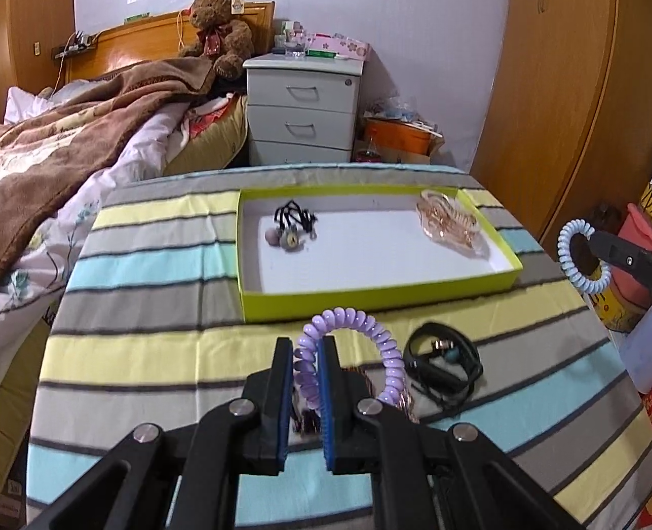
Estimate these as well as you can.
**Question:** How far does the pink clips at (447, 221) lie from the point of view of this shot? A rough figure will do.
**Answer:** 323 millimeters

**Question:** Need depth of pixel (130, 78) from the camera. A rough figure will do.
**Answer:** 854 millimeters

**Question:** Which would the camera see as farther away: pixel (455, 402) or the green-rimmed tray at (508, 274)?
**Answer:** the green-rimmed tray at (508, 274)

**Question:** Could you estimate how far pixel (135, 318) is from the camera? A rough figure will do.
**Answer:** 226 millimeters

